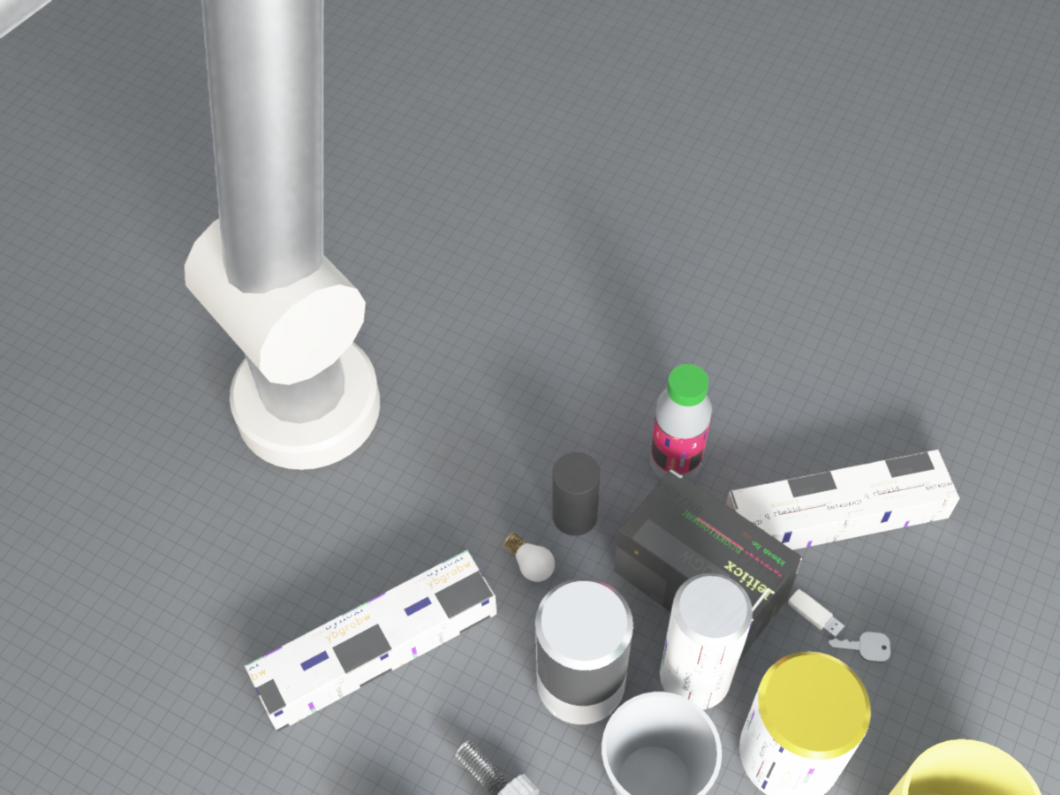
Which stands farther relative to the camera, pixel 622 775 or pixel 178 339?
pixel 178 339

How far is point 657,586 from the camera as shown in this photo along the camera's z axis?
1.002m

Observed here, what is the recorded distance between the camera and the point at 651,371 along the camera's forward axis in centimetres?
114.1

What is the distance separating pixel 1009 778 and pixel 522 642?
358 millimetres

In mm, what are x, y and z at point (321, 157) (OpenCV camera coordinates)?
(-139, -160, 876)

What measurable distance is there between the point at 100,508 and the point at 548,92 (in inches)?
23.41

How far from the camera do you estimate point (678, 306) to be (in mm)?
1177

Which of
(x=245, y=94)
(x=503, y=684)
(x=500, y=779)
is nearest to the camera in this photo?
(x=245, y=94)

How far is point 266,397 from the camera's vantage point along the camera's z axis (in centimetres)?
105.8

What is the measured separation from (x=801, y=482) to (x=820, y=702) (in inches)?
8.62

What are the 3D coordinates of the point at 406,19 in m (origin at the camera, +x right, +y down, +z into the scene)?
(-0.129, -0.395, 1.379)

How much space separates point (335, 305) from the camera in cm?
95.7

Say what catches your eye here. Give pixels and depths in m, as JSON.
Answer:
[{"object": "can", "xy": [804, 724], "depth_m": 0.861}, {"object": "bottle", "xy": [681, 423], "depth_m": 1.007}]

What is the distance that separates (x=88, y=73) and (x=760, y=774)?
95.1cm

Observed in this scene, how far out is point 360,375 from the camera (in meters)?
1.100

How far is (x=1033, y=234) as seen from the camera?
1215 mm

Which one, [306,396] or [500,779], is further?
[306,396]

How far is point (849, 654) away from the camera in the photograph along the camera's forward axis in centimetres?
100.1
